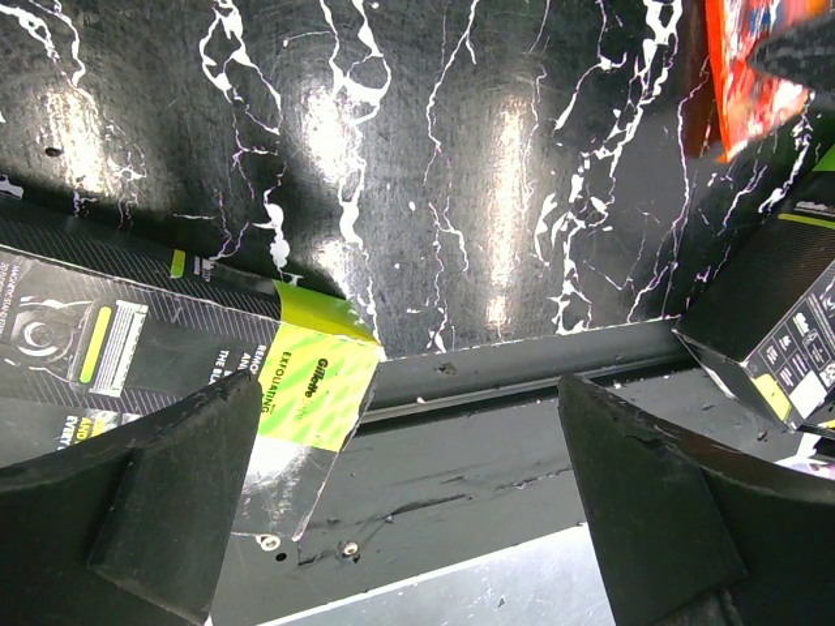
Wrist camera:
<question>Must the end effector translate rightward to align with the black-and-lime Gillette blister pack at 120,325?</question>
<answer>no</answer>
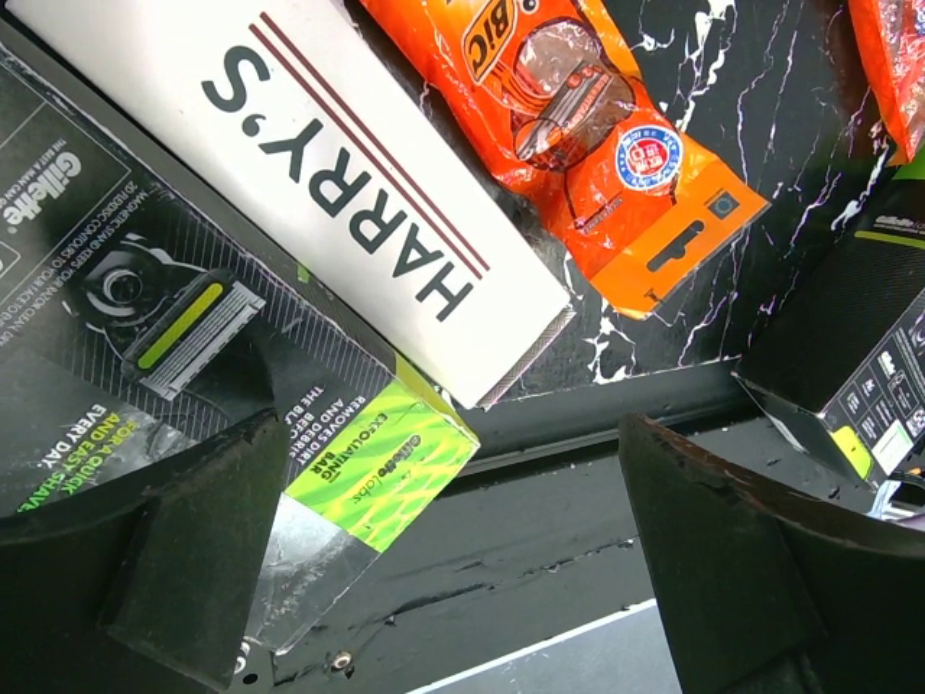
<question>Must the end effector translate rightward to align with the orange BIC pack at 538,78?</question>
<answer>yes</answer>
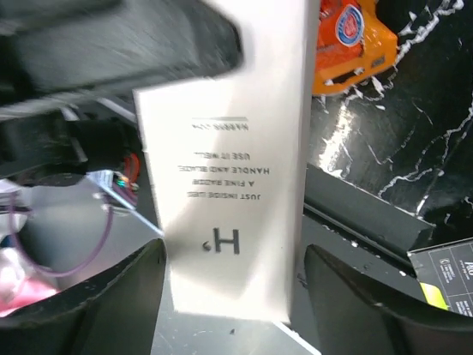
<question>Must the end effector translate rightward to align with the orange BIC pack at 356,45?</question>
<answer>yes</answer>
